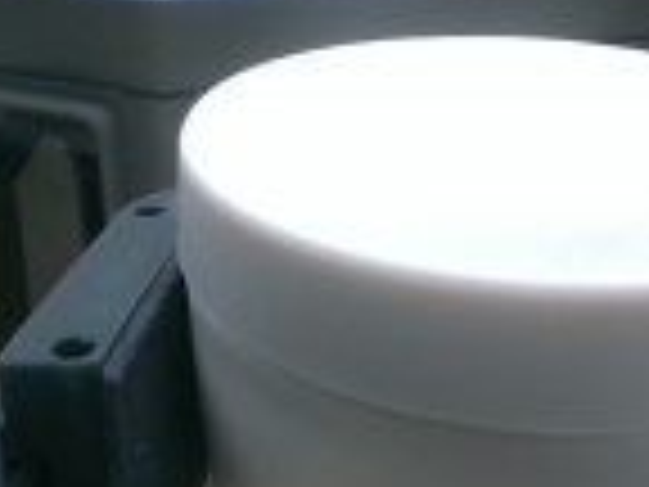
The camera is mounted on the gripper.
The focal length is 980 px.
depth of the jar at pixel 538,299 2.3 in
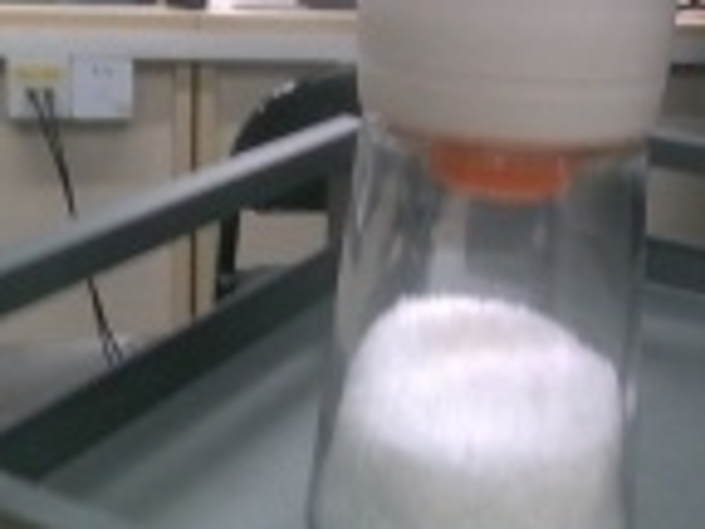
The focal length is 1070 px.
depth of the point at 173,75 61.3 in
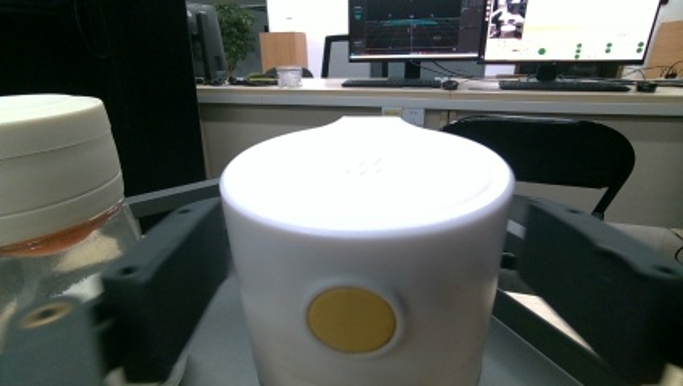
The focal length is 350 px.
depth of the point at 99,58 51.3 in
